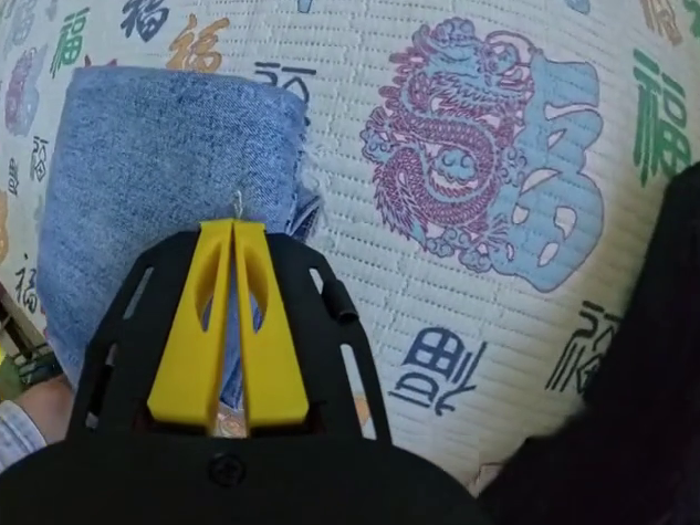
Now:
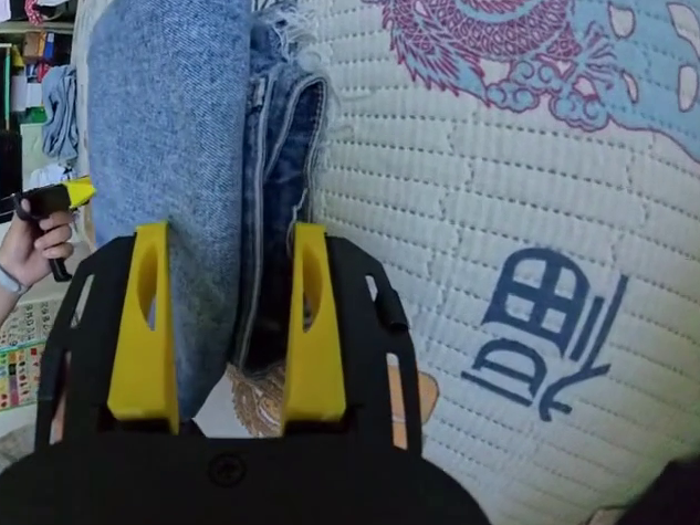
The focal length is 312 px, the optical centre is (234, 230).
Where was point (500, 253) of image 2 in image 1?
[415, 328]
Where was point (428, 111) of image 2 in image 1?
[388, 244]
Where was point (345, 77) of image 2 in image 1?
[335, 204]
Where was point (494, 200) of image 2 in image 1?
[416, 300]
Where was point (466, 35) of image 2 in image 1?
[424, 205]
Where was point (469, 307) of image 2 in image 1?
[395, 356]
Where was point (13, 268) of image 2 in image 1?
moved
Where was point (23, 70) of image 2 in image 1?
out of view
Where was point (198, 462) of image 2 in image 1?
on the gripper
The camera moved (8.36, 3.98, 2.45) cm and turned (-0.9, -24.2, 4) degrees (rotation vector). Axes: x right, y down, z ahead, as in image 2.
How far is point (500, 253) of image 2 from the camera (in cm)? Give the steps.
In image 1: (415, 328)
Lens distortion: too large to triangulate
Estimated depth ~ 8.1 cm
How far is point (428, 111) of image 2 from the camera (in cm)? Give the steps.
In image 1: (388, 244)
Lens distortion: too large to triangulate
Estimated depth ~ 9.4 cm
